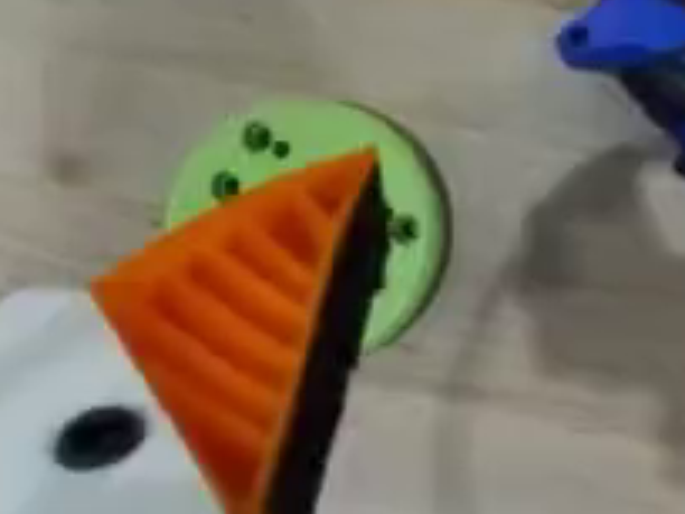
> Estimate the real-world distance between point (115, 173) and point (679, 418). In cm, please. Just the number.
21.0
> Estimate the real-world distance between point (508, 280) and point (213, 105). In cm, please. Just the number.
11.8
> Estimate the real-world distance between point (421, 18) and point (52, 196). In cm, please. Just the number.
14.0
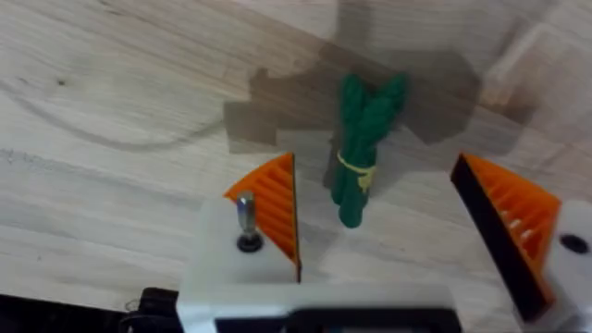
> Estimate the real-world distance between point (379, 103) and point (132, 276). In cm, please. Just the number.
24.4
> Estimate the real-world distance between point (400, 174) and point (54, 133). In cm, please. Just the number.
21.6
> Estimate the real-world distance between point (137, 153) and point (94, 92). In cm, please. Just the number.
4.2
